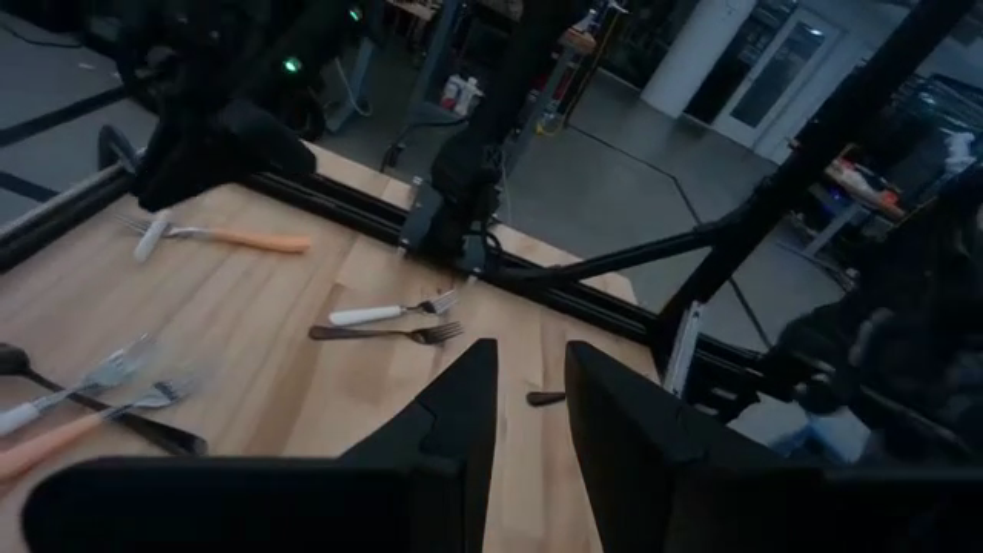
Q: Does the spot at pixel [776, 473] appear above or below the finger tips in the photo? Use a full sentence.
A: In the photo, the spot at pixel [776, 473] is below the finger tips.
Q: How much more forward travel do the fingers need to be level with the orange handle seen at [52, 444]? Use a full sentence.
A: The forward distance from the fingertips along the gripper's axis to the orange handle seen at [52, 444] is 188 mm.
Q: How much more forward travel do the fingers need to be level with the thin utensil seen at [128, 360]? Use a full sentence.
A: The forward distance from the fingertips along the gripper's axis to the thin utensil seen at [128, 360] is 271 mm.
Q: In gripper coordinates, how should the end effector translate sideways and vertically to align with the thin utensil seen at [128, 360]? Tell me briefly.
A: It's 321 mm left and 149 mm down.
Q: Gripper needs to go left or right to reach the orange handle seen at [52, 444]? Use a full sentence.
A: Relative to my fingers, the orange handle seen at [52, 444] is on my left.
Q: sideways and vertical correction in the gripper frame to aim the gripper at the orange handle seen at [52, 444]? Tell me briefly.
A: Shift 321 mm left and 171 mm down.
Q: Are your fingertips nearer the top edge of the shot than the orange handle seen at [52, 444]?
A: Yes.
